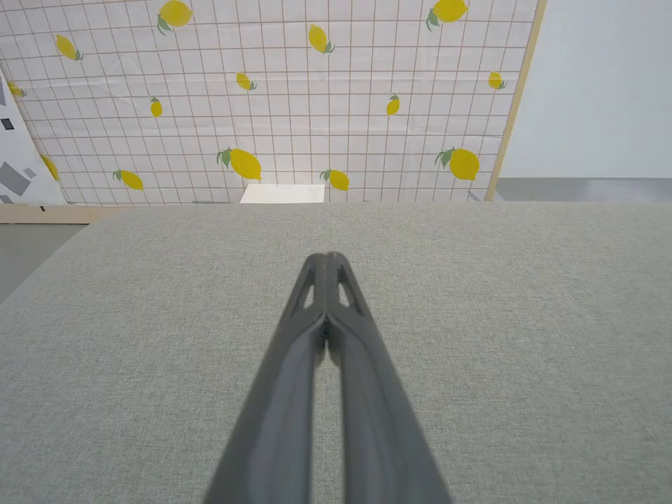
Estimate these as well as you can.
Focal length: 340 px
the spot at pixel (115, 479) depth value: 18.8 centimeters
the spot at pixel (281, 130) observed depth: 86.6 centimeters
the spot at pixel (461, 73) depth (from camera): 79.3 centimeters
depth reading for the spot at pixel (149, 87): 78.8 centimeters
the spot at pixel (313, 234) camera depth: 38.1 centimeters
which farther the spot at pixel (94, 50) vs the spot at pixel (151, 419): the spot at pixel (94, 50)
